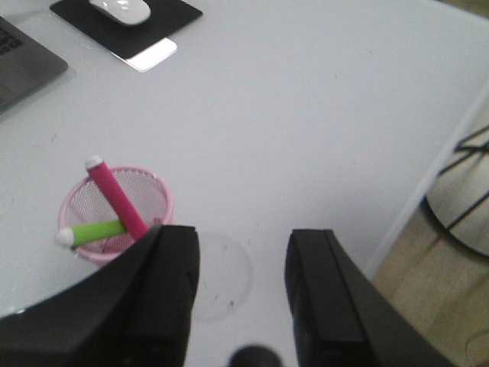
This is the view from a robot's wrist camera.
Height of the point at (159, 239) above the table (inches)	10.5
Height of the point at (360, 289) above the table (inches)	10.9
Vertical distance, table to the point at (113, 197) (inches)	3.6
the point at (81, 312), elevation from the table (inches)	11.5
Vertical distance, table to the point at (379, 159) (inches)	0.0
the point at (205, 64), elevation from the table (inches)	0.0
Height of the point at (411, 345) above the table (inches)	11.4
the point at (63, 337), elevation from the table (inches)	11.7
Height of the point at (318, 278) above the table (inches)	10.8
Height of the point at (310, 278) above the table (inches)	10.8
